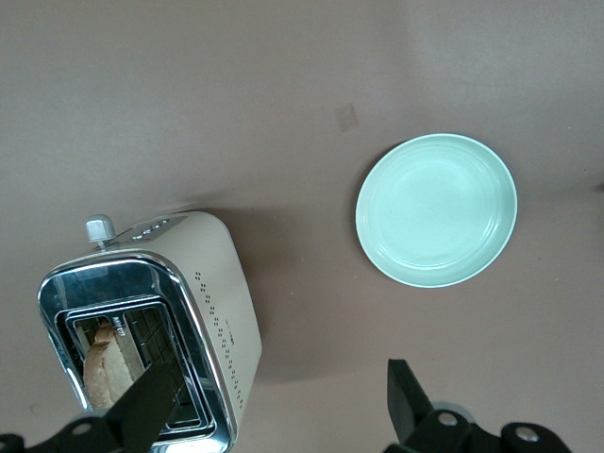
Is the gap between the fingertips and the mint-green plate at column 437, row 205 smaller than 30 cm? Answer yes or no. No
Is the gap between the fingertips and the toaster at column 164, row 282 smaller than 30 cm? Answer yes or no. Yes
